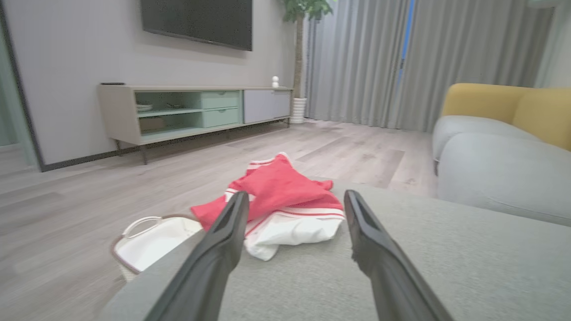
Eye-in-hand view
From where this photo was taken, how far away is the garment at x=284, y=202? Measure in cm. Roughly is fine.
Somewhere near 32 centimeters.
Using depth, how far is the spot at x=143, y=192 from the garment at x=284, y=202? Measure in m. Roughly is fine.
Just about 1.23 meters.
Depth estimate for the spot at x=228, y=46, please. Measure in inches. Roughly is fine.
I'd say 96 inches.
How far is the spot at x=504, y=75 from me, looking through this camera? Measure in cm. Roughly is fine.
Depth: 278 centimeters.
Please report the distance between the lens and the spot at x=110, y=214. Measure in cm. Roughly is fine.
Around 107 centimeters.
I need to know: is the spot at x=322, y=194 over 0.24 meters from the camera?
Yep.
